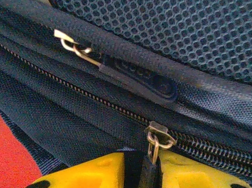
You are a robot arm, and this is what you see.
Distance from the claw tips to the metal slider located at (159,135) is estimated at 2.3 cm.
